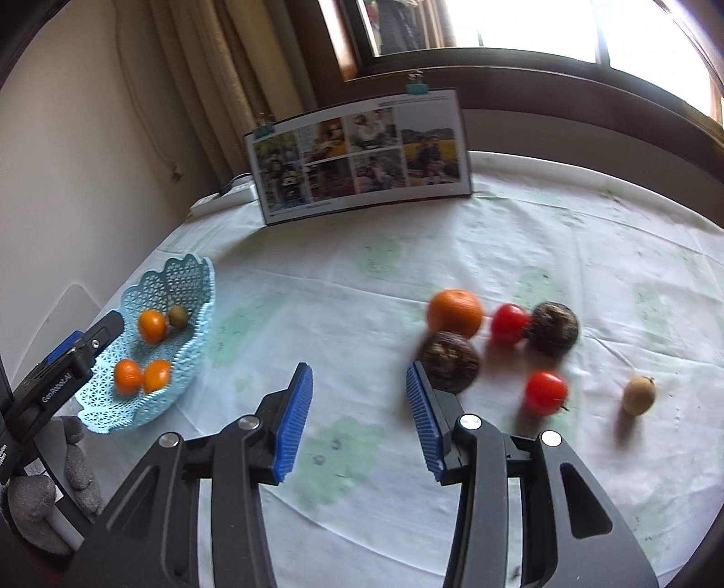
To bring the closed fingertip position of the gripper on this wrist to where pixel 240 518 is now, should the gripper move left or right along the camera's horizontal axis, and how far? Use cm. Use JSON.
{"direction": "left", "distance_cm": 2.6}

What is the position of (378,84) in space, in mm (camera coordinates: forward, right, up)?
(578, 52, 567)

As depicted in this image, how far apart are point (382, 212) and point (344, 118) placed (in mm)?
134

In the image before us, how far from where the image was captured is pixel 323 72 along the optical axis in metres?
0.596

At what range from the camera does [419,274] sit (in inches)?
9.43

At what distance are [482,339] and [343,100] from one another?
772mm

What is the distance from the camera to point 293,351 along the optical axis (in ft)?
0.700

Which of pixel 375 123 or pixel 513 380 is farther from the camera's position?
pixel 375 123

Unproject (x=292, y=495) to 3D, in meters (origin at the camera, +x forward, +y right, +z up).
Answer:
(0.134, -0.041, -0.119)

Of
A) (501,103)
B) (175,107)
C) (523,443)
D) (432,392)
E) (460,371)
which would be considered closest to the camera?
(523,443)

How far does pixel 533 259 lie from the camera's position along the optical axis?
21.8cm

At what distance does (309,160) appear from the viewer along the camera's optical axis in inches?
13.00

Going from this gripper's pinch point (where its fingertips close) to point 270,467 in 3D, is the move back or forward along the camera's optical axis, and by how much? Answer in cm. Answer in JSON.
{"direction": "back", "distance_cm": 6.8}

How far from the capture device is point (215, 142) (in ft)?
2.350

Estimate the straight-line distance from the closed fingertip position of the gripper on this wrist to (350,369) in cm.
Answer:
6.3

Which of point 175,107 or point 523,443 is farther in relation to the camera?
point 175,107

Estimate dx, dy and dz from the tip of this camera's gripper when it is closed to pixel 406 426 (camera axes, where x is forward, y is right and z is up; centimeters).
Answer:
(2.3, 2.7, -4.0)

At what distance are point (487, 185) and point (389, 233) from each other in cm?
16.5

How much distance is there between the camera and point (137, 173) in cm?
58.6

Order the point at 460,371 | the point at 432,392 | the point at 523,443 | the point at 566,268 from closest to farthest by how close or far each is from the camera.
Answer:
the point at 523,443
the point at 432,392
the point at 460,371
the point at 566,268

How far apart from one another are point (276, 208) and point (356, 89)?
521 mm

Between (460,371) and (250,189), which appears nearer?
(460,371)

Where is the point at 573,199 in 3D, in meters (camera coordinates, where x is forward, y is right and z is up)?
(0.265, 0.277, 0.128)

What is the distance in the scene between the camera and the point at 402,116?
11.14 inches

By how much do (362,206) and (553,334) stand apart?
0.276m

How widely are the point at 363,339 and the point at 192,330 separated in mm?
188

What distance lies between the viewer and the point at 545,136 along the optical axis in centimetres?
46.1
